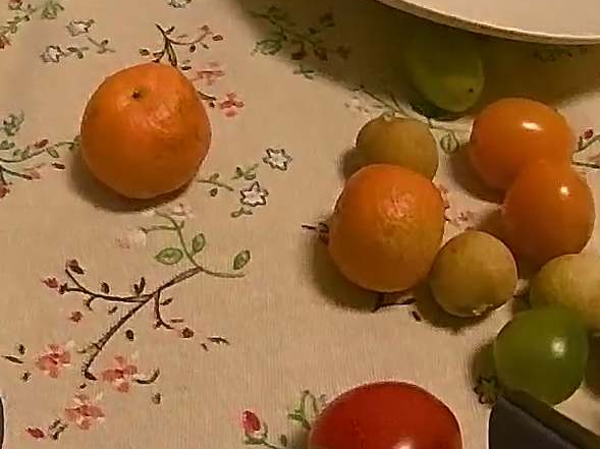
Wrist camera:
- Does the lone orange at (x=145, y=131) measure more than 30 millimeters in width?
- yes
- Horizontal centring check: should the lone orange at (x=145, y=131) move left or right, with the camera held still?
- right
